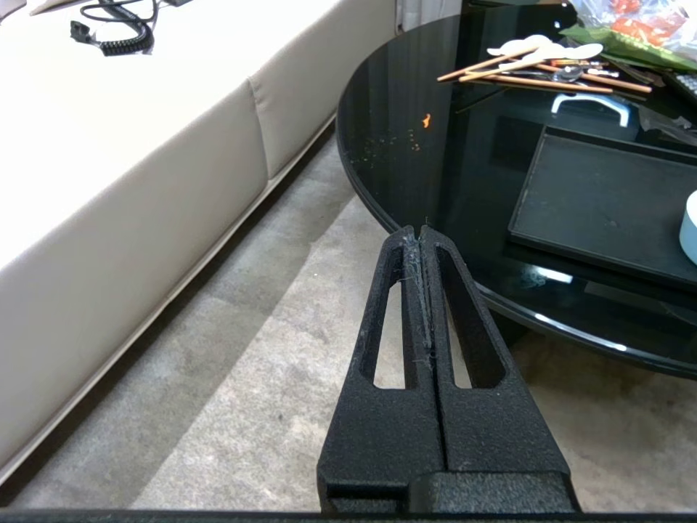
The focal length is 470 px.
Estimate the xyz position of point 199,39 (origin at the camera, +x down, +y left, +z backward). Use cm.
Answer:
(-49.1, 32.9, -107.0)

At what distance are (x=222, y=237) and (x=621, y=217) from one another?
31.22 inches

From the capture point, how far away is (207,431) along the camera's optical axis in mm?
875

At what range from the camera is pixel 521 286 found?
0.48m

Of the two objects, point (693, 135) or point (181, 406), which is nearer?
point (693, 135)

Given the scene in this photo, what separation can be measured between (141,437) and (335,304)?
456mm

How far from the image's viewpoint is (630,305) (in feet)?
1.47

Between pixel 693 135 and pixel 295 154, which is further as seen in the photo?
pixel 295 154

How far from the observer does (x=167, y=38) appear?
108.6 centimetres

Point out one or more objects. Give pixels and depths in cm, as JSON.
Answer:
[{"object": "rug", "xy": [261, 407], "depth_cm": 90.1}]

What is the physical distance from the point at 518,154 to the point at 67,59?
94.5cm

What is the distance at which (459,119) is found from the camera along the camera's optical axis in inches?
28.60

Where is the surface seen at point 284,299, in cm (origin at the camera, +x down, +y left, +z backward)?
(8.8, 14.6, -109.4)

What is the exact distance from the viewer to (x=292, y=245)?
1.22 m

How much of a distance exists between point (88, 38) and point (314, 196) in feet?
2.08

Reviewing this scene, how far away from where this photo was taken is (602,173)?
1.971 ft

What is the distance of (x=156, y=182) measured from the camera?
0.80 m
